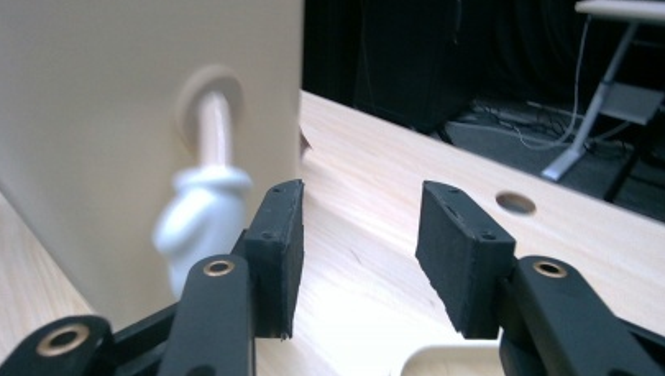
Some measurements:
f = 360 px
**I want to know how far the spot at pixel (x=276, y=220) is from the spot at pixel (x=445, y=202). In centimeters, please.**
4.2 cm.

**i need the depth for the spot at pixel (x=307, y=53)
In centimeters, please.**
178.6 cm.

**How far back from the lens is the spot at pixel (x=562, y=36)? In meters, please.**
1.847 m.

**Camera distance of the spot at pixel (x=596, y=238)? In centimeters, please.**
41.5 cm.

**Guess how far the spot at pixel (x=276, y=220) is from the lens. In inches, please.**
3.2 in.

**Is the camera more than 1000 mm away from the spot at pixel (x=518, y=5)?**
Yes.

